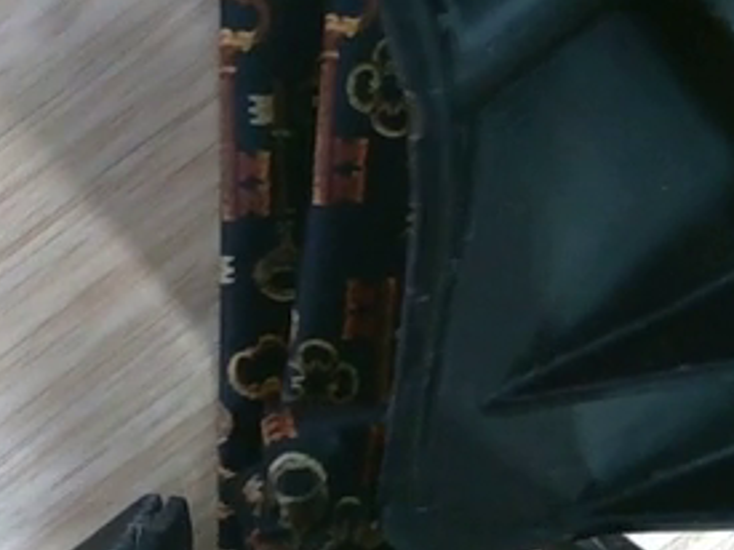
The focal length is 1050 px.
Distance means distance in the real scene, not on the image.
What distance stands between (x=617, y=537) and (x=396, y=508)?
2.7cm

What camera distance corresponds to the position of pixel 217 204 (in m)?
0.148

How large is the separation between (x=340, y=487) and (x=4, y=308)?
0.052m

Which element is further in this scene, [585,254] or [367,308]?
[367,308]

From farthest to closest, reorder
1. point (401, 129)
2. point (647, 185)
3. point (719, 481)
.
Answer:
1. point (401, 129)
2. point (719, 481)
3. point (647, 185)

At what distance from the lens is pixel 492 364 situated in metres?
0.106

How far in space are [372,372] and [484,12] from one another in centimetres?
7.9

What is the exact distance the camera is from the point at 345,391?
14.2cm

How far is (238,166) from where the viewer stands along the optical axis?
0.469 ft

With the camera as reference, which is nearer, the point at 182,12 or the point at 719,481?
the point at 719,481

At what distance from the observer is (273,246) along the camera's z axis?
14.4 centimetres

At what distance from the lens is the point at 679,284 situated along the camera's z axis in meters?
0.095

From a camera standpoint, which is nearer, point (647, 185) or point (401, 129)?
point (647, 185)

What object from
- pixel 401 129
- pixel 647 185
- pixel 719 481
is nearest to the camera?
pixel 647 185

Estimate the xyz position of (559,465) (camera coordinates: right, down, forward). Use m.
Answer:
(0.021, 0.021, 0.115)

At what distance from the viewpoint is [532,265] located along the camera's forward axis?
9.6cm

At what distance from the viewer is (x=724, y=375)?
0.091 m

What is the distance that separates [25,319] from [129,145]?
0.091 feet

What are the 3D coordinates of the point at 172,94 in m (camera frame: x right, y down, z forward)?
(-0.026, -0.024, 0.146)

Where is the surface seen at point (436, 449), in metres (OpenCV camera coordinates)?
(0.008, 0.020, 0.116)

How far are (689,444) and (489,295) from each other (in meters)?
0.030

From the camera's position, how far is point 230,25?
0.142m
